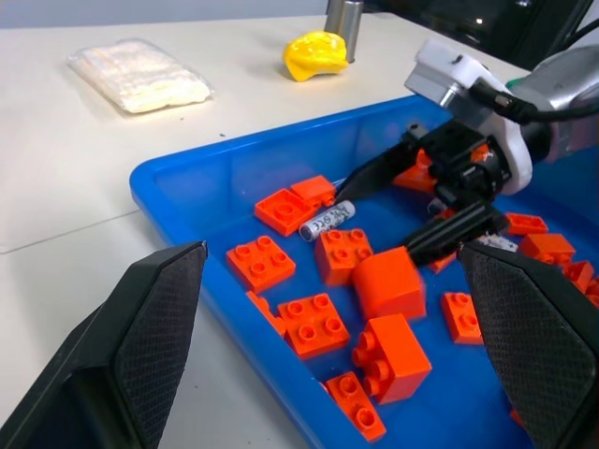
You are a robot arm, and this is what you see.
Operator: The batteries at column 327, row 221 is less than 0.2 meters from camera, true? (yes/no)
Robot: no
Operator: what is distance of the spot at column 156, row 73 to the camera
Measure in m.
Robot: The depth is 0.368 meters.
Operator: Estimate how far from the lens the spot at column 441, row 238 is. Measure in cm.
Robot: It's roughly 21.5 centimeters from the lens.
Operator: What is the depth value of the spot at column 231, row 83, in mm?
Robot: It's roughly 430 millimeters from the lens.
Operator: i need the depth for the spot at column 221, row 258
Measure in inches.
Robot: About 8.9 inches.
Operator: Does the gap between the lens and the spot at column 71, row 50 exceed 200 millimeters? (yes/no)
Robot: yes
